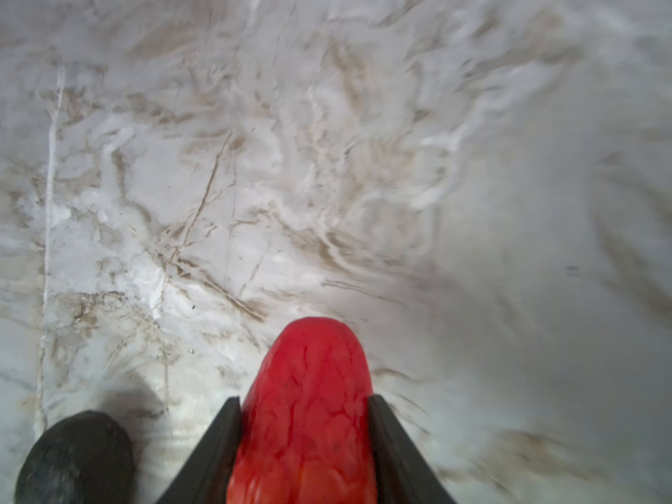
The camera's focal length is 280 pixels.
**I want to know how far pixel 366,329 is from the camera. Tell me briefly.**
The depth is 7.5 inches.

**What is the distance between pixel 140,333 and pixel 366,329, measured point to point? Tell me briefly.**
6.3 inches

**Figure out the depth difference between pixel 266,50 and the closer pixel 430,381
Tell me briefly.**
Pixel 266,50 sits 1.7 inches further back.

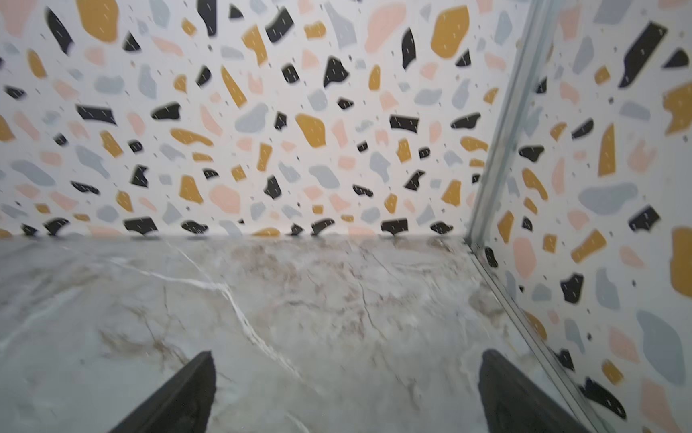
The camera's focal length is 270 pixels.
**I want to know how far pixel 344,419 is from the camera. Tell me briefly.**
The depth is 10.5 inches.

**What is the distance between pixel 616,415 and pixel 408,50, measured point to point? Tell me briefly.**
19.8 inches

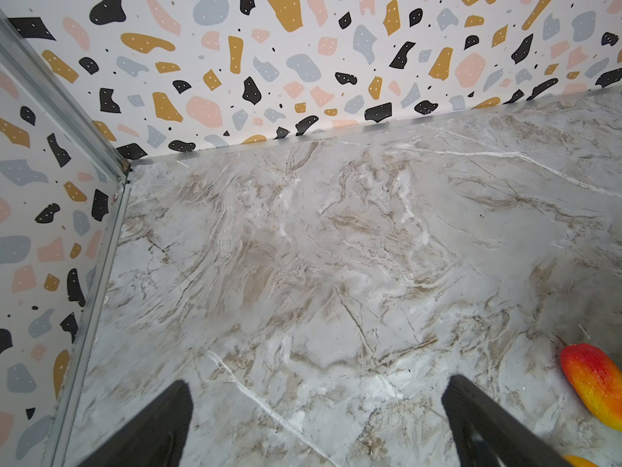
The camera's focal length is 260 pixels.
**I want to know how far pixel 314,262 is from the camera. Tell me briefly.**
The depth is 15.0 inches.

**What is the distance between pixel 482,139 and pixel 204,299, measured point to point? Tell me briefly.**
21.4 inches

